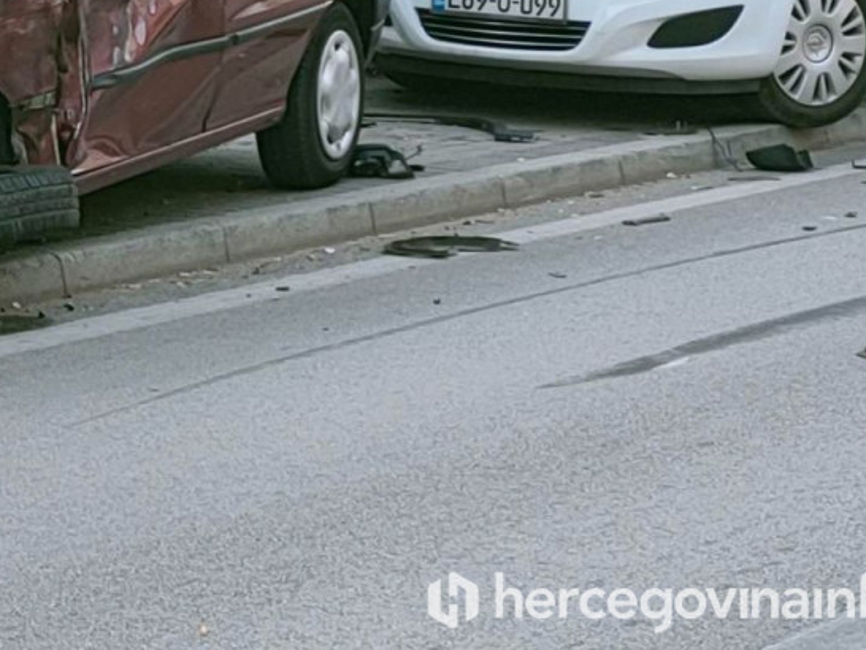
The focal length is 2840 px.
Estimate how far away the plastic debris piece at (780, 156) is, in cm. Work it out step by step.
Endpoints: (746, 158), (812, 158)
Actual span ≈ 26.4 cm
Span in the image = 812 − 746 = 66 px
Depth = focal length × actual span ÷ span in the image = 2840 × 26.4 ÷ 66 = 1136.0 cm
